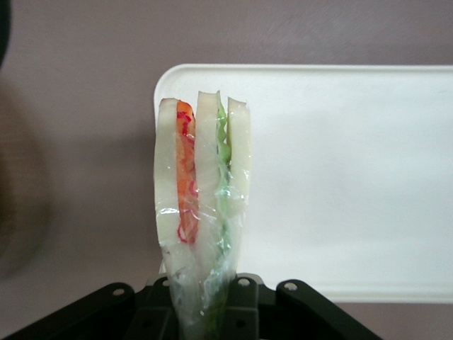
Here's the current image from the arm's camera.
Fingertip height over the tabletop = 5.8 in
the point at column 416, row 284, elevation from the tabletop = 0.0 in
